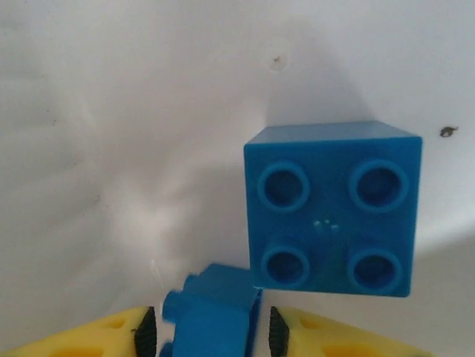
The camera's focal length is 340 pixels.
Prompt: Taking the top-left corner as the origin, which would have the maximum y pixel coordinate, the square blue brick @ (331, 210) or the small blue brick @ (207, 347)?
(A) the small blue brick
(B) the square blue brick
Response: A

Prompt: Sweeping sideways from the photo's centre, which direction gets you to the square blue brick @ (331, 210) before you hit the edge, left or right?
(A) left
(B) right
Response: B

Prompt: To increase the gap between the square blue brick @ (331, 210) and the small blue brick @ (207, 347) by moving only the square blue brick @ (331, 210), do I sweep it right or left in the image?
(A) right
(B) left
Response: A

